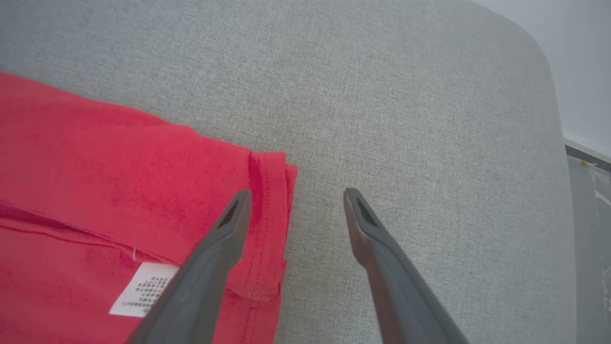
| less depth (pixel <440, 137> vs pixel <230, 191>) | pixel <230, 191> |
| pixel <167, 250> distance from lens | 13.8 cm |
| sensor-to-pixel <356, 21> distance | 21.5 cm |
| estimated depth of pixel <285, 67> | 18.5 cm |
